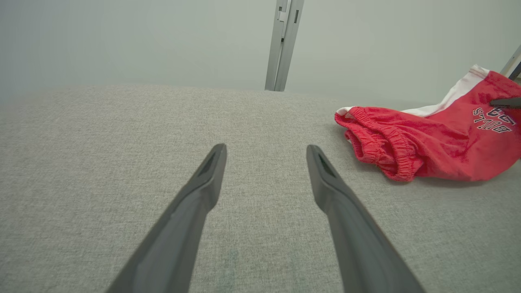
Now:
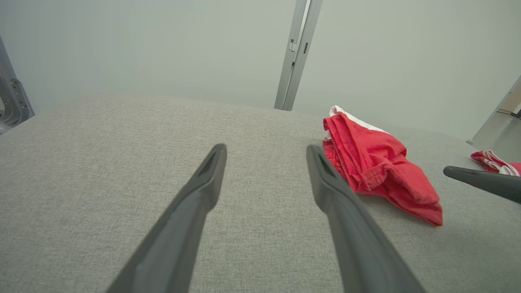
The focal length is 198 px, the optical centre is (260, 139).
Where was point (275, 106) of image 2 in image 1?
[266, 87]
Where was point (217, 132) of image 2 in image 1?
[196, 127]
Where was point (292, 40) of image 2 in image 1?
[280, 8]
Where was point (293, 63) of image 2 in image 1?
[283, 36]
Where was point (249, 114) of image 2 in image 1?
[236, 99]
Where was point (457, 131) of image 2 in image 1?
hidden
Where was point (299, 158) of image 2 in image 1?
[303, 152]
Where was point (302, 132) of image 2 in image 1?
[302, 117]
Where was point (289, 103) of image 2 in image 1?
[281, 82]
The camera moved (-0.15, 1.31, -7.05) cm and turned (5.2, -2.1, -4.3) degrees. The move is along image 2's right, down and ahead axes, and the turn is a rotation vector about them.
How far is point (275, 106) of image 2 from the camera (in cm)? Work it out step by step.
Same point in image 1: (266, 87)
Lens distortion: small
With the camera's turn undone = (266, 87) rotated by (-5.2, 2.1, 4.3) degrees = (276, 107)
Shift in x = 276 − 275 = 1 px, too small to triangulate
Estimated depth ≈ 80.5 cm
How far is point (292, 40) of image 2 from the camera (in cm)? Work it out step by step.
Same point in image 1: (280, 8)
Lens distortion: small
With the camera's turn undone = (280, 8) rotated by (-5.2, 2.1, 4.3) degrees = (295, 34)
Shift in y = 34 − 40 = -6 px, too small to triangulate
Estimated depth ≈ 67.6 cm
